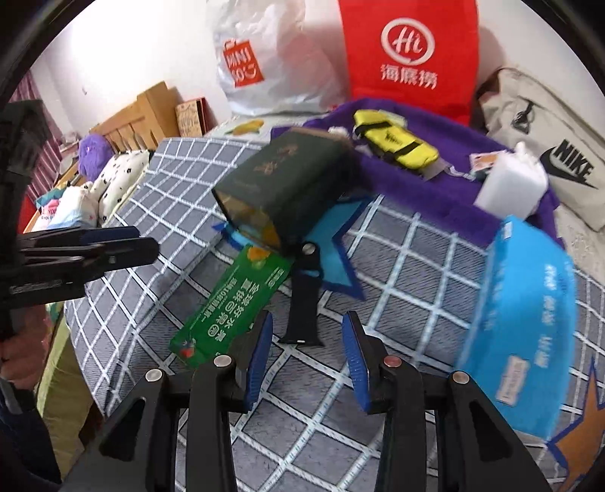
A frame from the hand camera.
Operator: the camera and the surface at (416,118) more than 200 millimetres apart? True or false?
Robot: True
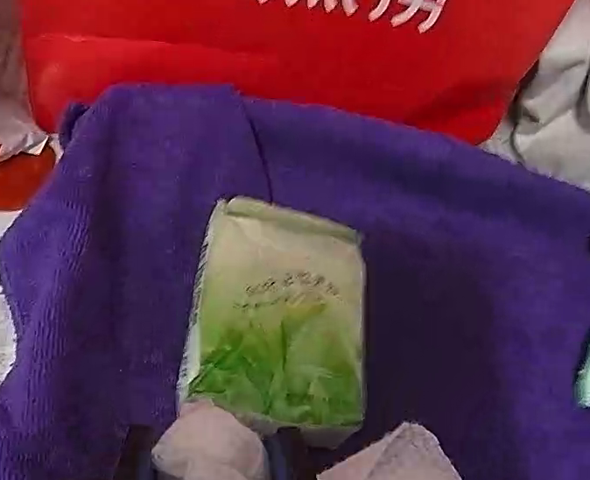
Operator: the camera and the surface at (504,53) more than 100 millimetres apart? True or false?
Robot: True
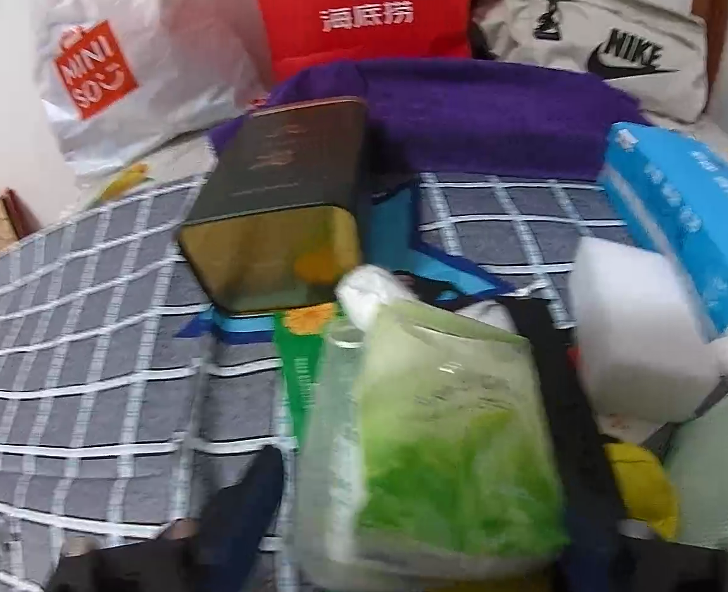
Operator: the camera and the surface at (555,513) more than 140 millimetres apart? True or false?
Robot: False
